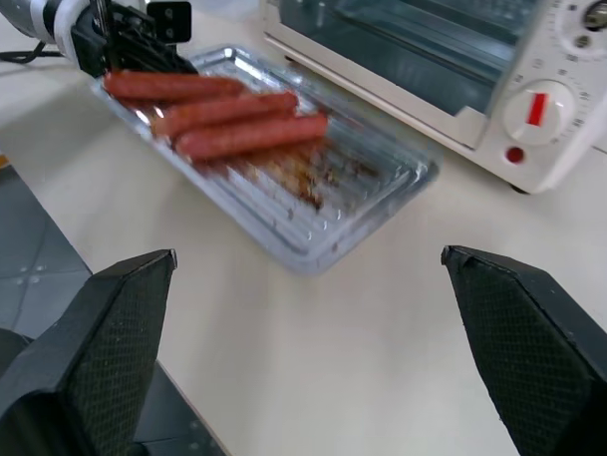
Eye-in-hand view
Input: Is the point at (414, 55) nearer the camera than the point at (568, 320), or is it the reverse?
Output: the point at (568, 320)
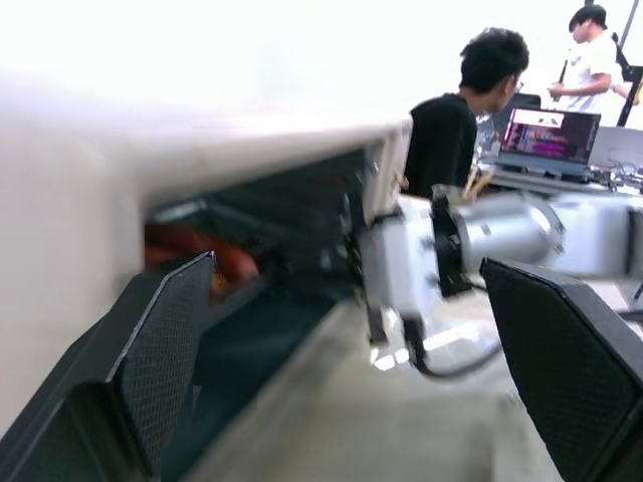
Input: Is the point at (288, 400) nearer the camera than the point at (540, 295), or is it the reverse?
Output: the point at (540, 295)
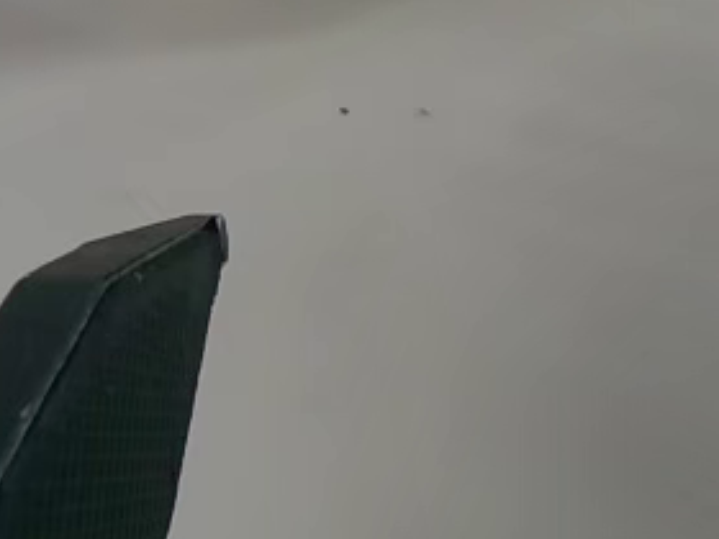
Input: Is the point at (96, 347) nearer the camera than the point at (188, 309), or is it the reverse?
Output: the point at (96, 347)
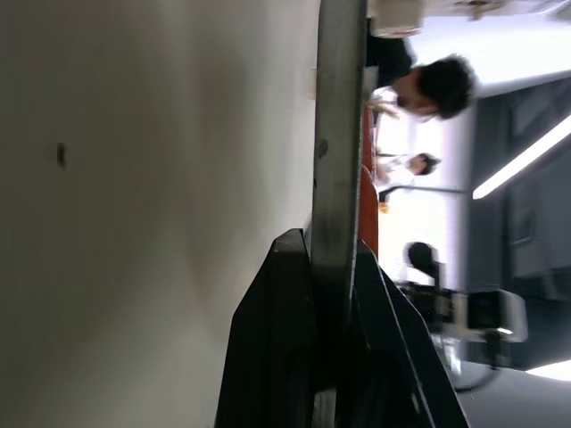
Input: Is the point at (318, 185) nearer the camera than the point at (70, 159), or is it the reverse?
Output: the point at (318, 185)
